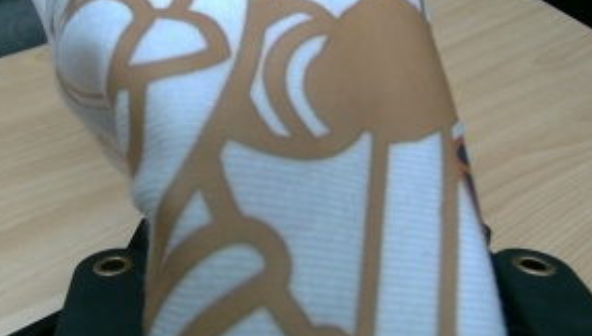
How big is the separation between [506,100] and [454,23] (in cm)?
8.9

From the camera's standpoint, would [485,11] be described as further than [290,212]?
Yes

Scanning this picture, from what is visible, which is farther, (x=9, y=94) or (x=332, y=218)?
(x=9, y=94)

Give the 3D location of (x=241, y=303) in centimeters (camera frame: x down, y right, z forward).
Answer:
(1.7, -0.7, 5.4)

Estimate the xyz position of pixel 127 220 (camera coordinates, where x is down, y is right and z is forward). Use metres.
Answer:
(0.028, -0.088, 0.227)

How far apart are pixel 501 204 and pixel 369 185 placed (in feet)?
0.747

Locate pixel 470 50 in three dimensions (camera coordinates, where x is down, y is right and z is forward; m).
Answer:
(-0.087, 0.130, 0.352)

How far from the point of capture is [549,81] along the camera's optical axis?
0.336 metres

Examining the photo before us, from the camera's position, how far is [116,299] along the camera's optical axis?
0.241 ft

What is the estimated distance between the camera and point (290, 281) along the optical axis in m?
0.055

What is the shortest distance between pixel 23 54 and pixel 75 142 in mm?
97

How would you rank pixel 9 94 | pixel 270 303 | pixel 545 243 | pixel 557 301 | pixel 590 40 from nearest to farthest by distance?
pixel 270 303, pixel 557 301, pixel 545 243, pixel 9 94, pixel 590 40

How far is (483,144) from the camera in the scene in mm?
289

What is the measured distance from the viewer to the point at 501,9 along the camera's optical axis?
39.4 centimetres

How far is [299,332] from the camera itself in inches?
2.12

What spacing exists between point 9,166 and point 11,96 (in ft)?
0.200

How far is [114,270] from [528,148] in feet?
0.903

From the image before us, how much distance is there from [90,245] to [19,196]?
0.175ft

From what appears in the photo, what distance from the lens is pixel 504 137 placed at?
295 millimetres

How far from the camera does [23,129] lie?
0.260 metres

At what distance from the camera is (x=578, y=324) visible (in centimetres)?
7.0

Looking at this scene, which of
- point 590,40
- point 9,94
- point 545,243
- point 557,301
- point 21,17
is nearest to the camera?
point 557,301
